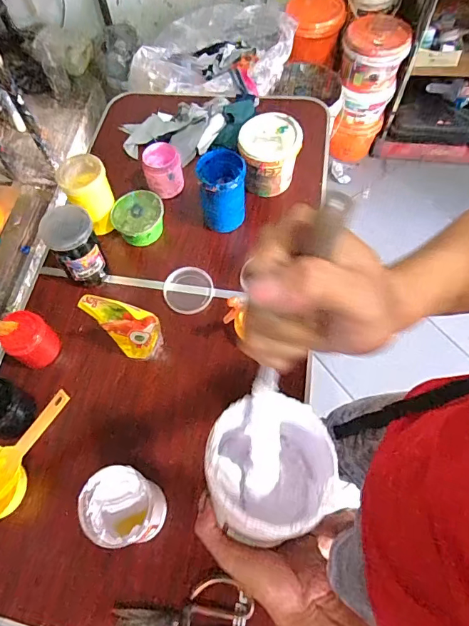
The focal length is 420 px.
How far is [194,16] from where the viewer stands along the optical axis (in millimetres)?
1530

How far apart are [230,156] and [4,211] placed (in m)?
1.291

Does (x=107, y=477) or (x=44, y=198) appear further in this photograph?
(x=44, y=198)

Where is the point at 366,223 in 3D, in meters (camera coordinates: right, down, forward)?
(0.517, -0.361, 1.742)

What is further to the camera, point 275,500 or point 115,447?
point 115,447

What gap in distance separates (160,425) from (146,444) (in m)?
0.040

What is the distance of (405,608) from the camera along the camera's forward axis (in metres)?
0.421

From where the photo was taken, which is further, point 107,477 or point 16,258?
point 16,258

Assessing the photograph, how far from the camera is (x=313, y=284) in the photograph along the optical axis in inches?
7.51

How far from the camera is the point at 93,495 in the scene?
601mm

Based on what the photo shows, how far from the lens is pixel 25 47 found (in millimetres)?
2007

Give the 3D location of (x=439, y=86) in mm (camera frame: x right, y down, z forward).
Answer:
(751, -847, 1622)

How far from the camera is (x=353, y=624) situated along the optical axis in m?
0.382

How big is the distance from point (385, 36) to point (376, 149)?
18.08 inches

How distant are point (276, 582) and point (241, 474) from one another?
0.314 feet

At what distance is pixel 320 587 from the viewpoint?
1.297 feet

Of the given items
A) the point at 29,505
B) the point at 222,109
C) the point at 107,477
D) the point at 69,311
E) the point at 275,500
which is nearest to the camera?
the point at 275,500

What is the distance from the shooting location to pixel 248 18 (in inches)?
59.57

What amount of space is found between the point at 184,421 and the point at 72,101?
70.27 inches

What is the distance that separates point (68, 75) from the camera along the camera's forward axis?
191.0 centimetres

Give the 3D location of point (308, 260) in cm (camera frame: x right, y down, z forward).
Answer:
(3.2, -2.4, 19.3)

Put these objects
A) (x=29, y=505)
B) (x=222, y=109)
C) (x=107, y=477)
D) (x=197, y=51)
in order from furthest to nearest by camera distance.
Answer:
(x=197, y=51)
(x=222, y=109)
(x=29, y=505)
(x=107, y=477)

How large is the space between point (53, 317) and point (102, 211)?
25.0cm
